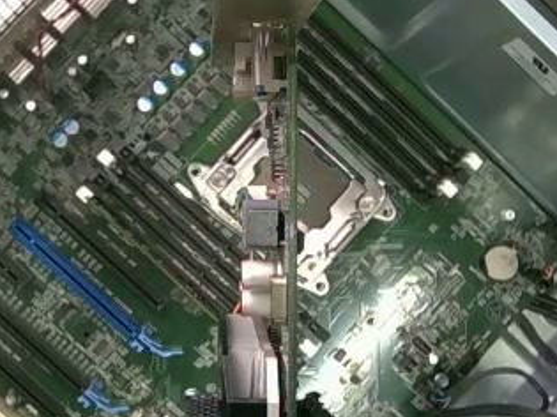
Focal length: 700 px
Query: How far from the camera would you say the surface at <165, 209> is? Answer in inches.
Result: Approximately 14.9 inches.
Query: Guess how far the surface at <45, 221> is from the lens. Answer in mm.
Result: Approximately 372 millimeters.
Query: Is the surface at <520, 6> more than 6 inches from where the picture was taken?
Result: Yes.
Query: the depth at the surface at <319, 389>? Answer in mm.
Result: Approximately 393 millimeters.
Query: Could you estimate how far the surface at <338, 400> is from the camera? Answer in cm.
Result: Approximately 39.3 centimeters.
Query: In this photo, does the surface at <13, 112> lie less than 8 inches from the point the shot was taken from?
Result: No.
